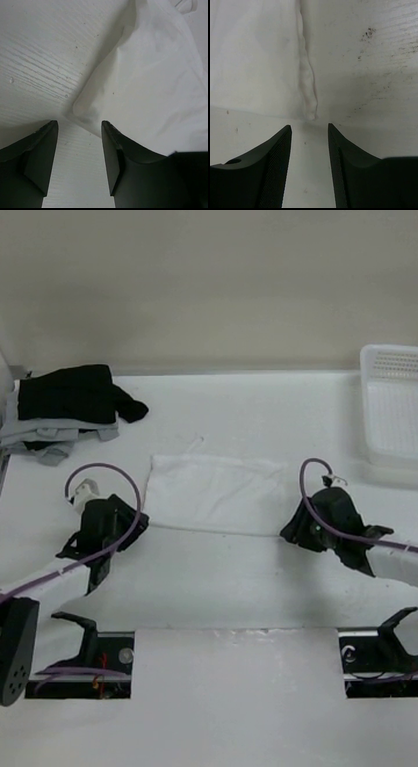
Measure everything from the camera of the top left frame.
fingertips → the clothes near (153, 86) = 14 cm
